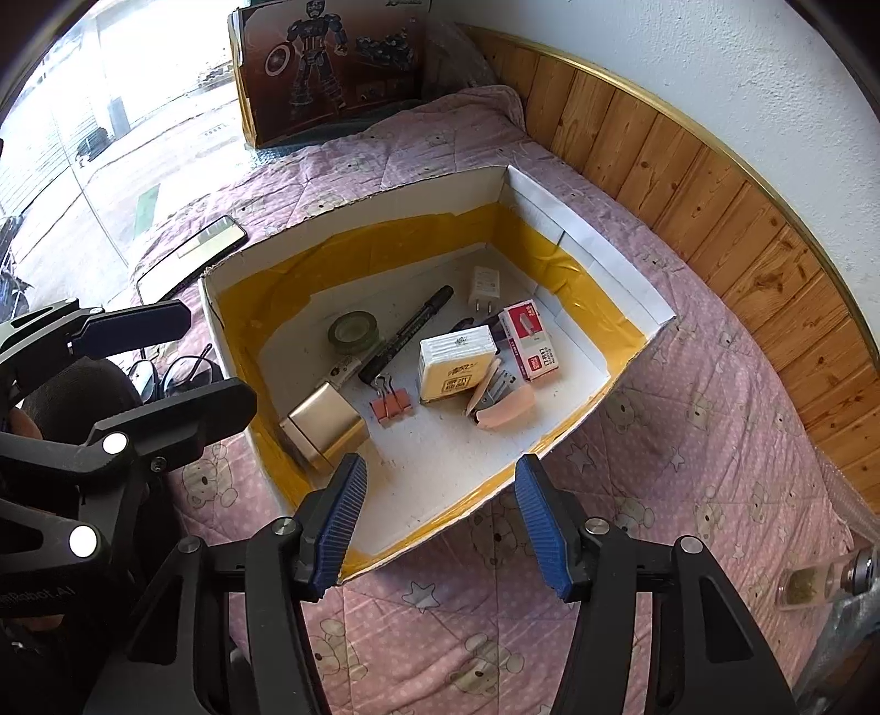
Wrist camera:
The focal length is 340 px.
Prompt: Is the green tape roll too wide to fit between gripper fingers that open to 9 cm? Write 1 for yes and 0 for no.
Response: 0

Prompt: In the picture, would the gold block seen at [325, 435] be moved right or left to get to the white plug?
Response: right

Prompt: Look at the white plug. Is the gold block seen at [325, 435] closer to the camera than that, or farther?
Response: closer

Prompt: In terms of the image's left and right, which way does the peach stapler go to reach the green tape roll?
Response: left

